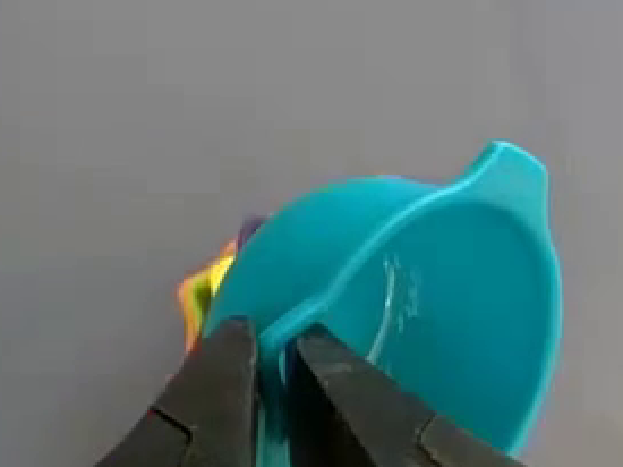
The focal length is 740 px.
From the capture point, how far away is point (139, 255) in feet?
0.85

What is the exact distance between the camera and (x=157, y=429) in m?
0.07

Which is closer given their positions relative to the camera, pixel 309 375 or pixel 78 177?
pixel 309 375

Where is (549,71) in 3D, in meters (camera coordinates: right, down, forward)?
(0.090, -0.062, 0.297)

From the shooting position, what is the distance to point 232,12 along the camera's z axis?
0.29 meters

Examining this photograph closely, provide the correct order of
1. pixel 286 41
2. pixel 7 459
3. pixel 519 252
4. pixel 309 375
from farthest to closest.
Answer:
1. pixel 286 41
2. pixel 7 459
3. pixel 519 252
4. pixel 309 375

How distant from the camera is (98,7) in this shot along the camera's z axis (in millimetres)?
286

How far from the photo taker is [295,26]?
0.960 feet

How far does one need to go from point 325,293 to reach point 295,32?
205 millimetres

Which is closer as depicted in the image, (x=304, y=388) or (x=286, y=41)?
(x=304, y=388)

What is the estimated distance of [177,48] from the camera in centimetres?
28.4

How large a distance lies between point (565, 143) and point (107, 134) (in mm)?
171

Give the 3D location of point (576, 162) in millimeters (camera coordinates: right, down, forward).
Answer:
(97, -26, 288)

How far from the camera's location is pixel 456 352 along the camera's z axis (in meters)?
0.15

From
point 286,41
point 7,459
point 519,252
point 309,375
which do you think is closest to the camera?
point 309,375

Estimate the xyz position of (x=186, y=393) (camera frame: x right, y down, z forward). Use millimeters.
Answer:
(-14, 17, 79)

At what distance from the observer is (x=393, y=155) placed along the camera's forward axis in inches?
11.07

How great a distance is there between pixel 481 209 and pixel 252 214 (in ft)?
0.47

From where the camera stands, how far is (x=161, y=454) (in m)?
0.07

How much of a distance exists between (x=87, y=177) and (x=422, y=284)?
0.16 meters

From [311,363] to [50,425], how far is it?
183mm

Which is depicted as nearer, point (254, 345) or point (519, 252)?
point (254, 345)
